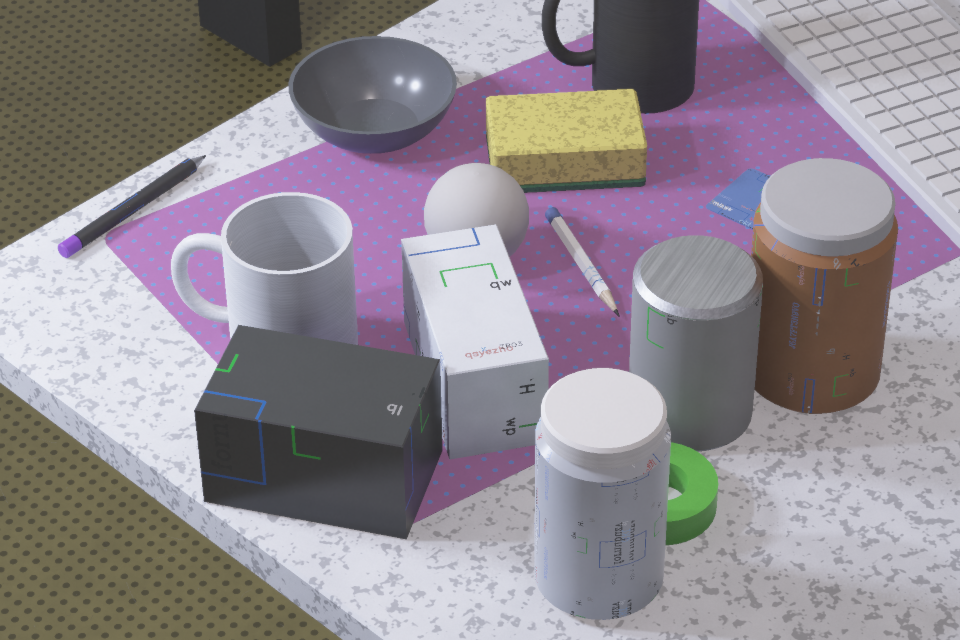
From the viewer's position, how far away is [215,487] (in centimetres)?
150.2

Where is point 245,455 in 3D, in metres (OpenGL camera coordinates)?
(-0.132, -0.076, -1.478)

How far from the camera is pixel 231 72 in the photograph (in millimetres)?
3404

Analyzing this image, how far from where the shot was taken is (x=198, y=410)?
146.5 centimetres

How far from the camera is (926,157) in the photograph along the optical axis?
1731 mm

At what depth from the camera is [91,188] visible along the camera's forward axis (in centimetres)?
322.0

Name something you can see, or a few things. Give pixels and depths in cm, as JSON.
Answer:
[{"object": "pencil", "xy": [581, 258], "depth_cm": 166.5}, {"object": "jar", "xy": [601, 493], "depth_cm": 137.1}]

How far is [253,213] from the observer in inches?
62.04

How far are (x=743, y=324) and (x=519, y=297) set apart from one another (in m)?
0.140

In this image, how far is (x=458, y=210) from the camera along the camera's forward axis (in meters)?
1.628

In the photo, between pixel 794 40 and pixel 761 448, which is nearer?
pixel 761 448

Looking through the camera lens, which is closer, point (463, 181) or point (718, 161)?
point (463, 181)

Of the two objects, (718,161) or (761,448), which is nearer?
(761,448)

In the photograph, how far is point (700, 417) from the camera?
1.518 metres

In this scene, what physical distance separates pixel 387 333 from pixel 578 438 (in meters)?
0.289

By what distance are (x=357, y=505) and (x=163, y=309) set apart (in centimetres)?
23.6

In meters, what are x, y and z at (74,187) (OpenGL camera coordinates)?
(-0.497, 0.162, -3.221)

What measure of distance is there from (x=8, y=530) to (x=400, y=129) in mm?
1192
